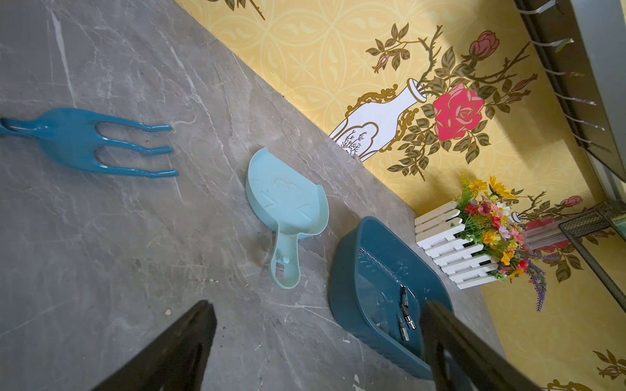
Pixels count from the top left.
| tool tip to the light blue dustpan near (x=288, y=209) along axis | 0.23 m |
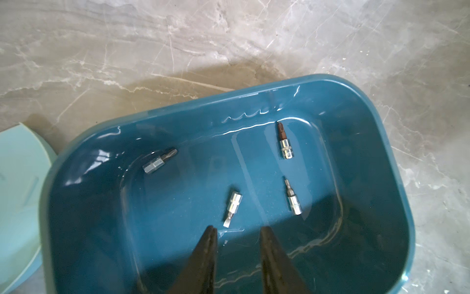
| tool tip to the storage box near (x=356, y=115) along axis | 0.08 m |
